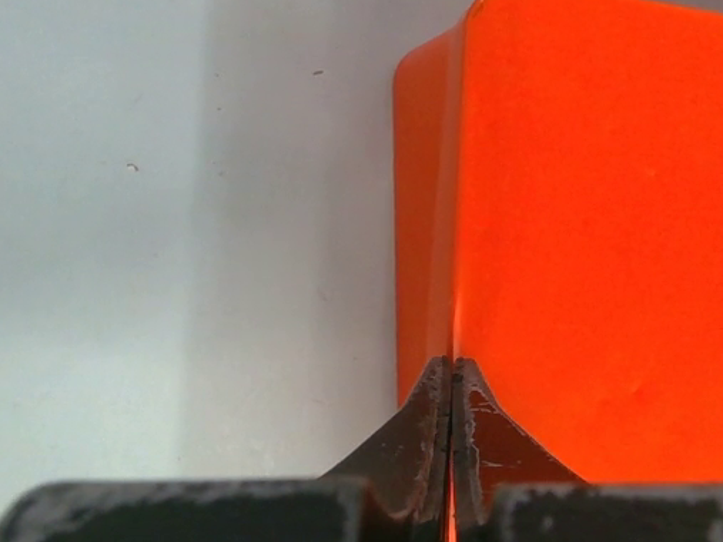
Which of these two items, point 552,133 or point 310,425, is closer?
point 552,133

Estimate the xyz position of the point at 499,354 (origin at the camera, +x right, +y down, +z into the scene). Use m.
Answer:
(0.040, 0.024, 0.174)

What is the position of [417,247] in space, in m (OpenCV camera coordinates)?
(0.019, -0.008, 0.198)

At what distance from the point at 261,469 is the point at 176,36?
0.132 meters

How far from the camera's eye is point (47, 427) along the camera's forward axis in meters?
0.182

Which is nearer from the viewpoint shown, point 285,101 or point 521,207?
point 521,207

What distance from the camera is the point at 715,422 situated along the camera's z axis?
0.186 m

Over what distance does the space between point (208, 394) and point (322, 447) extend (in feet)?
0.137

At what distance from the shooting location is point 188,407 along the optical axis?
0.634 feet

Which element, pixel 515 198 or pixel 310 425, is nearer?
pixel 515 198

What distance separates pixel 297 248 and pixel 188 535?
0.168 metres

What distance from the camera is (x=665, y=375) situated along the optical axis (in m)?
0.182

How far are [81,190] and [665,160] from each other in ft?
0.554

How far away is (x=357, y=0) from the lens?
0.198 m

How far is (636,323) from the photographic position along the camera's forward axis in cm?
18.0

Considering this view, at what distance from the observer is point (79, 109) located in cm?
17.8

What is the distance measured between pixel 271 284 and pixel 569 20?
11.9 centimetres

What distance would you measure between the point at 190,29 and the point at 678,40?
0.475 ft

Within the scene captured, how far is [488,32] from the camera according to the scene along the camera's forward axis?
0.171 meters

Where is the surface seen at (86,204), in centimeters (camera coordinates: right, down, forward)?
(-7.3, -1.8, 18.0)

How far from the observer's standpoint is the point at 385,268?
0.209m
